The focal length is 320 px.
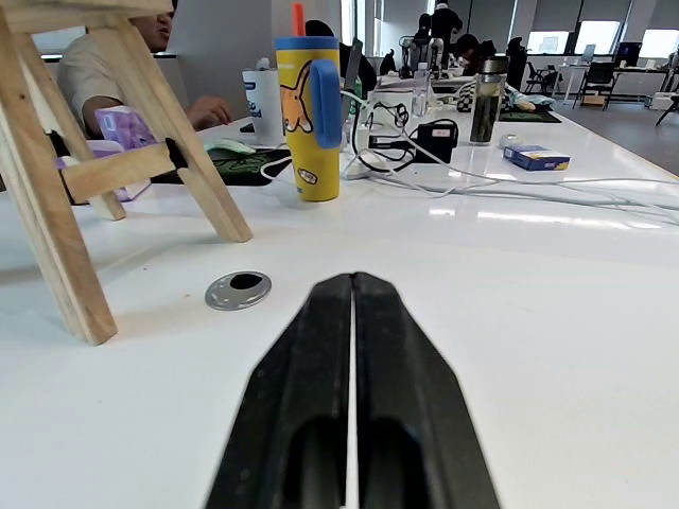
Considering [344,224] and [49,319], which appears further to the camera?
[344,224]

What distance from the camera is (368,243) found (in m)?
0.375

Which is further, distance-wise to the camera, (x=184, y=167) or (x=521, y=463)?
(x=184, y=167)

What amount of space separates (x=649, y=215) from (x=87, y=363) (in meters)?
0.631

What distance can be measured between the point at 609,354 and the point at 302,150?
1.341 ft

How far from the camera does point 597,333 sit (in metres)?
0.244

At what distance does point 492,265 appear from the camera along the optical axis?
1.078ft

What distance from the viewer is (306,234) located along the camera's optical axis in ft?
1.304

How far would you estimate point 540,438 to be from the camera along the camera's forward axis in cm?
17.8

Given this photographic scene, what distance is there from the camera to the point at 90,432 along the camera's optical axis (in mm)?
183

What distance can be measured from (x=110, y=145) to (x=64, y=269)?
1.241 ft

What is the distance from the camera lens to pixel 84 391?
0.207 m

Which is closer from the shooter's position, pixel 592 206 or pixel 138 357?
pixel 138 357

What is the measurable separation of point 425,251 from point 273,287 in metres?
0.170

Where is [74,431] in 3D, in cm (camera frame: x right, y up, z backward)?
(-15.4, -9.2, -18.4)

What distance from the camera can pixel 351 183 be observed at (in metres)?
0.567

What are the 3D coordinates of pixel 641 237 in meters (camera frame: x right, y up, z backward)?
(0.348, 0.040, -0.374)

